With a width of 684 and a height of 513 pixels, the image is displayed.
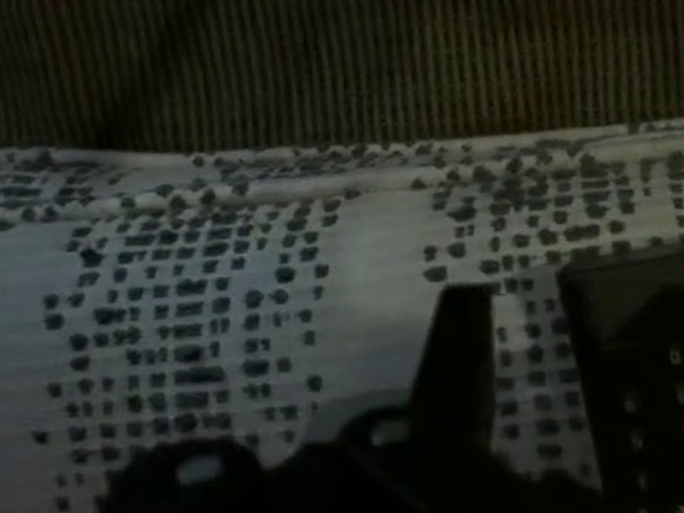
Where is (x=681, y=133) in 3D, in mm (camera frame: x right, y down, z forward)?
(103, -37, 316)

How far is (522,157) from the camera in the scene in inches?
12.95

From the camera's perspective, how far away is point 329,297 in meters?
0.320

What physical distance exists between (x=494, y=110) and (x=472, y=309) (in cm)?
30.9

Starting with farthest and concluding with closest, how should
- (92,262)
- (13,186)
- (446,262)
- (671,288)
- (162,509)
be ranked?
(13,186)
(92,262)
(446,262)
(671,288)
(162,509)

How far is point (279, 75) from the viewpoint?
475 millimetres

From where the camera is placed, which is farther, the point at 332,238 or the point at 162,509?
the point at 332,238

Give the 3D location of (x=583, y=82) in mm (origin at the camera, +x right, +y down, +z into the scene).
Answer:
(100, -73, 436)

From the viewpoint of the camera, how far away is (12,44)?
50.9 cm

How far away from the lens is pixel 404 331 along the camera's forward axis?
1.007 ft

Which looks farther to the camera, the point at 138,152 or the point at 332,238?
the point at 138,152

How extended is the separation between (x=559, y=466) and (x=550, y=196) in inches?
3.02

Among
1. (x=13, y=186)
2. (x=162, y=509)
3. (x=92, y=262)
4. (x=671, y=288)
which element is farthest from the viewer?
(x=13, y=186)

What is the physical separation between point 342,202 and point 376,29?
0.461 feet

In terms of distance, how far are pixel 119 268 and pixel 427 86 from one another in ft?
0.529

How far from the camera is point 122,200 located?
0.376 metres

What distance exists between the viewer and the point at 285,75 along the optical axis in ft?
1.554

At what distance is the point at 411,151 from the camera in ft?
1.424

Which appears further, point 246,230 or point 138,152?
point 138,152

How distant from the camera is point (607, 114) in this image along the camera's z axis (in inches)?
17.15

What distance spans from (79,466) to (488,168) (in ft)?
0.490

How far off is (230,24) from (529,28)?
0.423ft

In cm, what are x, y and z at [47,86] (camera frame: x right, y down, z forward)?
(-12.5, -7.5, 50.6)
